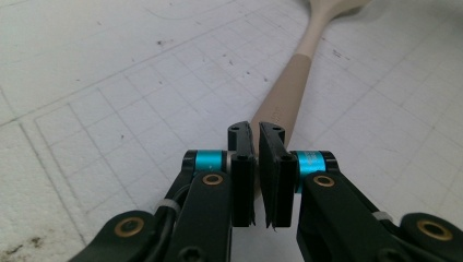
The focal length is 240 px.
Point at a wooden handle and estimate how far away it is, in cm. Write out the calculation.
Position in the image: (279, 109)
Opposite edges: (264, 99), (298, 109)
Size in pixels = sqrt((298 - 264)^2 + (109 - 99)^2) = 35 px
True size: about 2.3 cm
Depth = focal length * true size / size in pixels = 240 * 2.3 / 35 = 15.8 cm
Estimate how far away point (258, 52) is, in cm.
19.2
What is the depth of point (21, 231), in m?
0.107
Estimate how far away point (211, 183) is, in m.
0.068
